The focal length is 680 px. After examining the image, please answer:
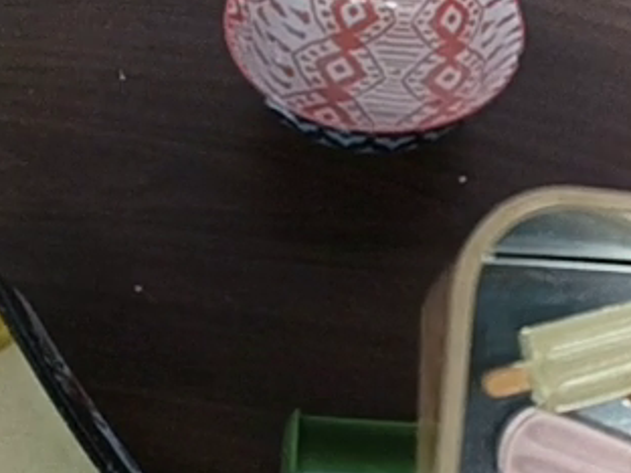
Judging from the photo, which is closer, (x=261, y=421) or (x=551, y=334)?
(x=551, y=334)

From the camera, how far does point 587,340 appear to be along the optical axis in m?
0.11

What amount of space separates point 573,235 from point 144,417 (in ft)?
0.64

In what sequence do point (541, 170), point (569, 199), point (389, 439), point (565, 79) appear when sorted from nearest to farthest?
1. point (569, 199)
2. point (389, 439)
3. point (541, 170)
4. point (565, 79)

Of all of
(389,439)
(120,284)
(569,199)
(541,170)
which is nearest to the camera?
(569,199)

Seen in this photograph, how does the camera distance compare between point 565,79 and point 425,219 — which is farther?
point 565,79

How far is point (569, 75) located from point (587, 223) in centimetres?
24.9

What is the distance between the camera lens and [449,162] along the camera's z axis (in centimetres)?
29.6

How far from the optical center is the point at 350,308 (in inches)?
10.53

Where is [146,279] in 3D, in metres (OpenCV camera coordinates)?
(-0.069, 0.016, 0.273)

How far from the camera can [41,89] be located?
317 millimetres

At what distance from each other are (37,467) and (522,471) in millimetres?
199

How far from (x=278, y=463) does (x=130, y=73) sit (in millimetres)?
195

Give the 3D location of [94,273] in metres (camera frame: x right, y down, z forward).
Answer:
(-0.092, 0.013, 0.275)

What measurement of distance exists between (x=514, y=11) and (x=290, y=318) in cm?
15.4

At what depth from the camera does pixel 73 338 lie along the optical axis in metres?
0.26

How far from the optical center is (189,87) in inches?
12.37

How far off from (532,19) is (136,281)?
236 millimetres

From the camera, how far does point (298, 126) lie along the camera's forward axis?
252 millimetres

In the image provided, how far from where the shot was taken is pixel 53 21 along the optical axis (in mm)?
336

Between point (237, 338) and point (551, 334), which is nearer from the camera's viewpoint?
point (551, 334)

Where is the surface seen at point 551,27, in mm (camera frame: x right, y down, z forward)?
(119, -114, 334)

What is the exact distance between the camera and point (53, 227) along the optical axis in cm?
28.5
